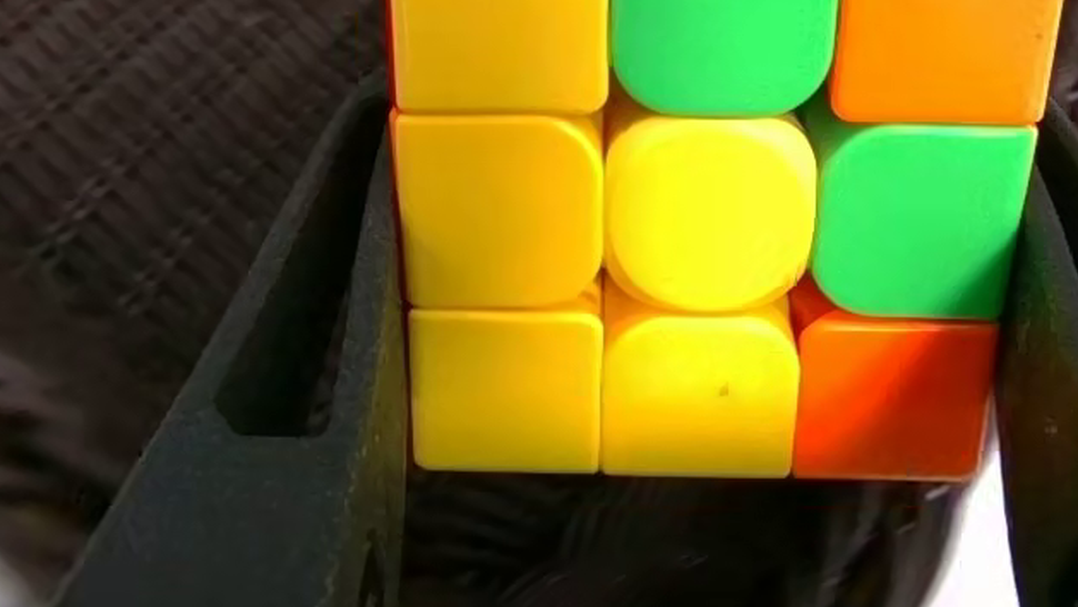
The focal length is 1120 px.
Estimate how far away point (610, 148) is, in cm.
10.6
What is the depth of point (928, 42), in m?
0.101
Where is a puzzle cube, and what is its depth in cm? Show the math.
Pixel: (710, 175)
Edge pixels: (605, 203), (813, 214)
Span in the image = sqrt((813 - 605)^2 + (214 - 203)^2) = 208 px
True span: about 2.0 cm
Depth = focal length * true span / span in the image = 1120 * 2.0 / 208 = 10.8 cm
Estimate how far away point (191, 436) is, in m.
0.081
